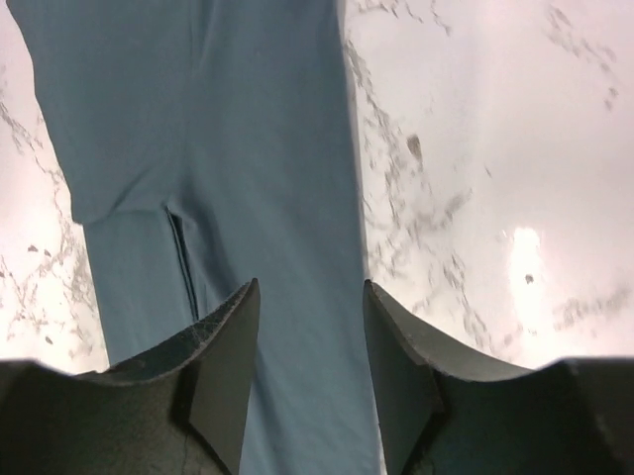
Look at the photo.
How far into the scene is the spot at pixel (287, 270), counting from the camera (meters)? 0.263
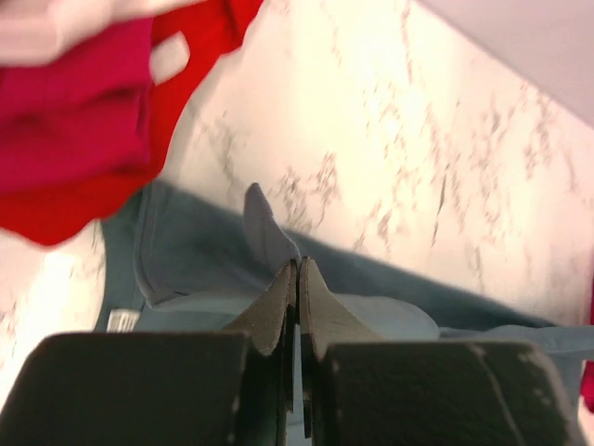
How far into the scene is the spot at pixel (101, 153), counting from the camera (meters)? 0.164
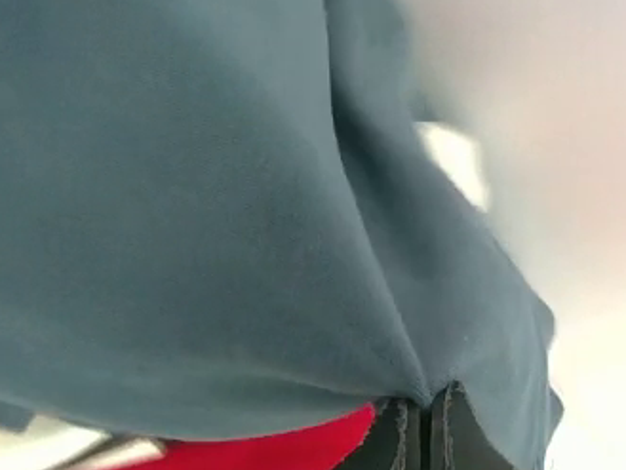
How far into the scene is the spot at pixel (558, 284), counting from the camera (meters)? 0.460
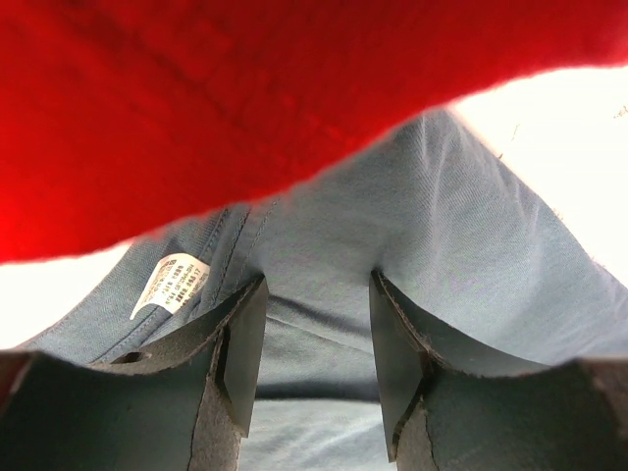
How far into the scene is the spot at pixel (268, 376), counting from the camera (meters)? 0.175
